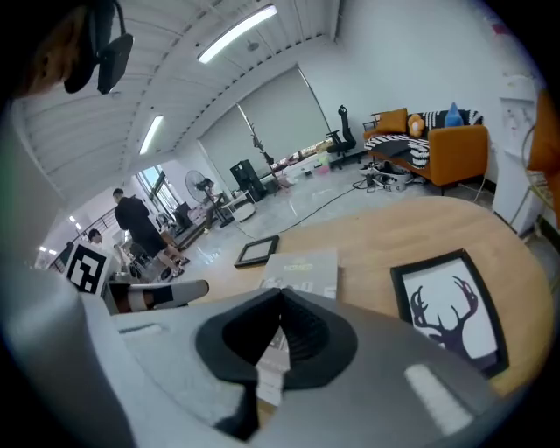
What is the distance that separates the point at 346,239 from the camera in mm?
300

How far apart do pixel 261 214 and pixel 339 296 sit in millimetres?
2211

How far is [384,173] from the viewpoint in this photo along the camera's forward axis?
3.692 ft

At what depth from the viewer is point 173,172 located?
12.662 ft

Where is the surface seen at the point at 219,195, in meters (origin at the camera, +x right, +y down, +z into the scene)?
(-1.629, -0.789, 3.278)

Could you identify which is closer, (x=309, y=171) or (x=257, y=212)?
(x=257, y=212)

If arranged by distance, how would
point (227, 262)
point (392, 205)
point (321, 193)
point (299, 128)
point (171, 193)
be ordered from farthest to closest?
point (171, 193) > point (299, 128) > point (321, 193) > point (227, 262) > point (392, 205)

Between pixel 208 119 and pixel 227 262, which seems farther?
pixel 208 119

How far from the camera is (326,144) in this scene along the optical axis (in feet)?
8.97

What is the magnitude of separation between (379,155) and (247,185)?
2785mm

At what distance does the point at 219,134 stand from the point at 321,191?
349.6 centimetres

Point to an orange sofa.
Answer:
(437,141)

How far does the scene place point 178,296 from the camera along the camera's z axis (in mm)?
120

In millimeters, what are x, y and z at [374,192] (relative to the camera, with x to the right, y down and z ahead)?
(965, -335, 1183)

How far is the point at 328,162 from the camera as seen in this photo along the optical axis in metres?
2.50

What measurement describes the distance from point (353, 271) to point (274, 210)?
2009 millimetres

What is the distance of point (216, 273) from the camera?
45.0cm

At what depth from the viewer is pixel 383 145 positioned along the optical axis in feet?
4.05
